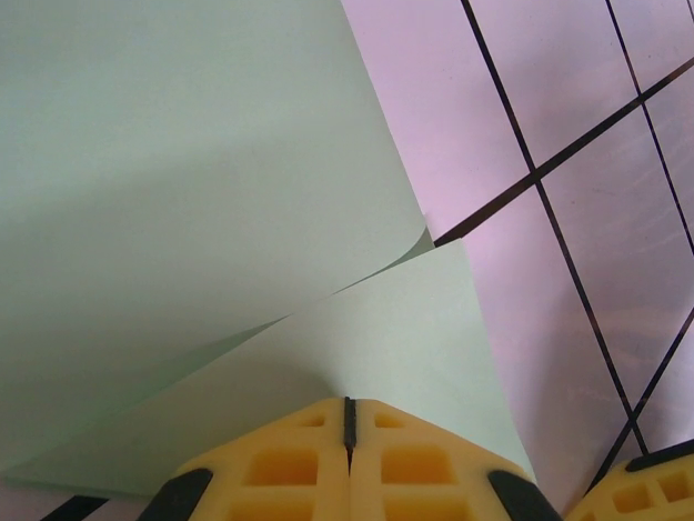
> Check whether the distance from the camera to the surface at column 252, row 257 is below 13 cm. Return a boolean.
True
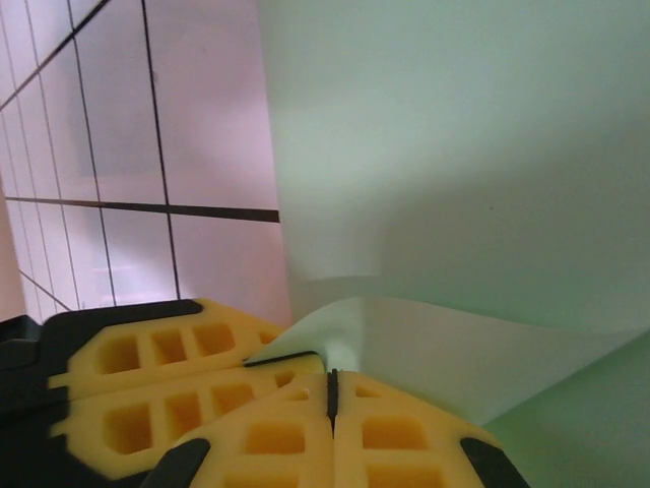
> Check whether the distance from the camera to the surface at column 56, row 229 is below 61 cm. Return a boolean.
True
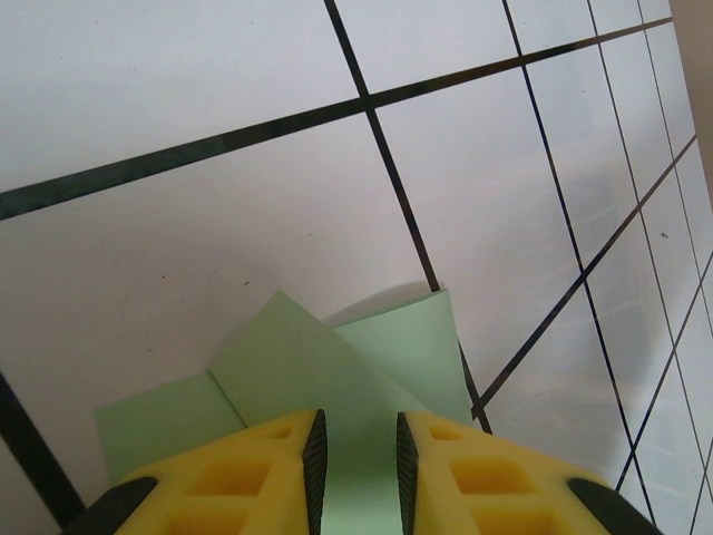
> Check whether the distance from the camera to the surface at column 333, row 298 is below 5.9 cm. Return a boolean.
False
